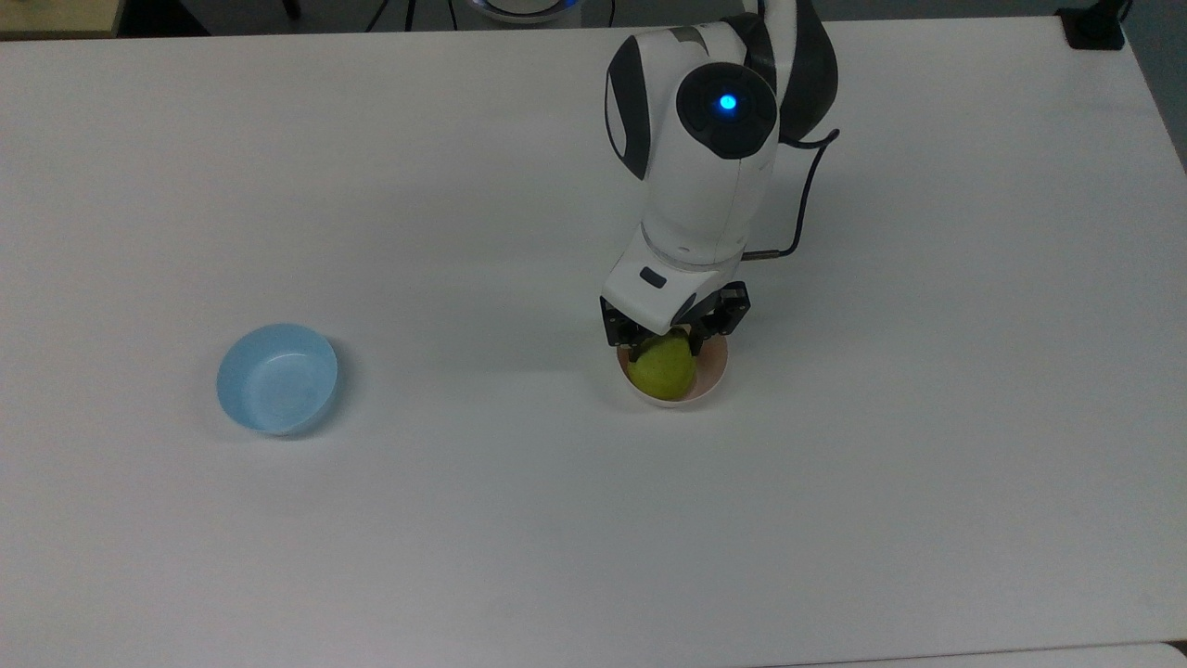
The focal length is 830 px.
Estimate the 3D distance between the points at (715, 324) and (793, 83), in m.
0.266
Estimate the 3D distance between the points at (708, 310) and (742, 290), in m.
0.064
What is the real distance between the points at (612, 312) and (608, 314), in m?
0.004
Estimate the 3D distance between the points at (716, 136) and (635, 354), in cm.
33.6
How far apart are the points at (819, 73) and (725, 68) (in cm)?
10.7
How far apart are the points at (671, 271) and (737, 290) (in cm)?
14.9
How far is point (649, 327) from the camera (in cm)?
65.0
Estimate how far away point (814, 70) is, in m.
0.623
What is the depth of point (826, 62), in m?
0.623
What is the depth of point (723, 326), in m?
0.803
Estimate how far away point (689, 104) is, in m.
0.545
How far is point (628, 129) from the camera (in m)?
0.610
